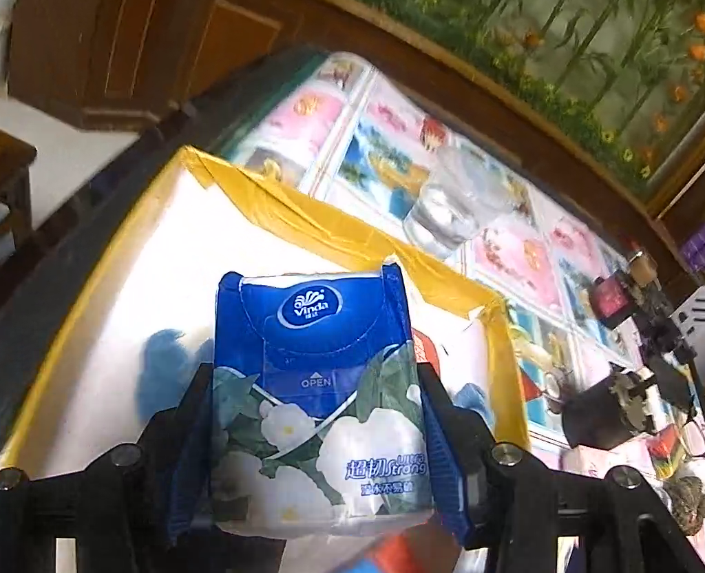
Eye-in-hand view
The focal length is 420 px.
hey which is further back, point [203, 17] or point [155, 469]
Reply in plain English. That would be point [203, 17].
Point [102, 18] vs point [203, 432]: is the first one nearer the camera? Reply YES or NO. NO
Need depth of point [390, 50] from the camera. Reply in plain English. Its depth is about 109.0 centimetres.
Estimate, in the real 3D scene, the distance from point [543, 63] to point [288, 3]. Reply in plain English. Close to 81.0 centimetres.
